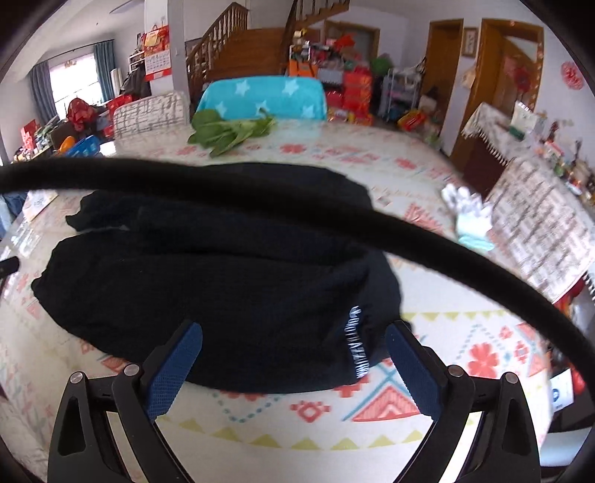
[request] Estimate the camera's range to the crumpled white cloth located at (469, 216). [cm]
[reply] about 29.6 centimeters
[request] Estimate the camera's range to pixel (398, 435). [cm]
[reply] about 12.8 centimeters
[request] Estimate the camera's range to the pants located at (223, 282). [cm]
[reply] about 19.1 centimeters
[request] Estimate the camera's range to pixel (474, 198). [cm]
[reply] about 34.7 centimeters
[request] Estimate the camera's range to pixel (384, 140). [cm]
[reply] about 50.2 centimeters
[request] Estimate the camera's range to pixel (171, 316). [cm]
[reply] about 17.3 centimeters
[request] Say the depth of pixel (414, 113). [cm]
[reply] about 246.6 centimeters
